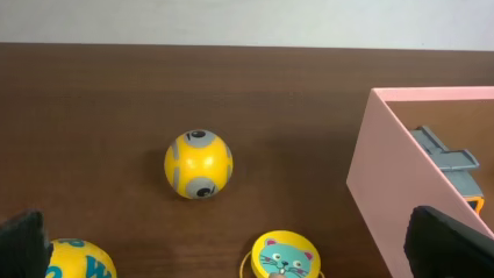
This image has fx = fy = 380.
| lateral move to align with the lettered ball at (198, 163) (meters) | 0.026 to the left |
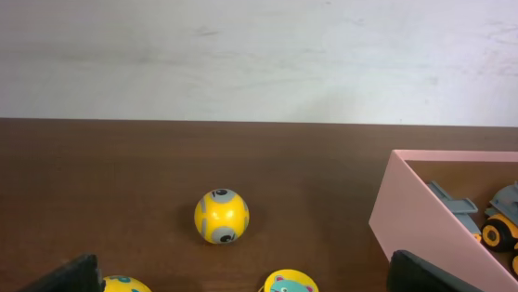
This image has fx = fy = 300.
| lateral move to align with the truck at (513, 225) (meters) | 0.278 to the right |
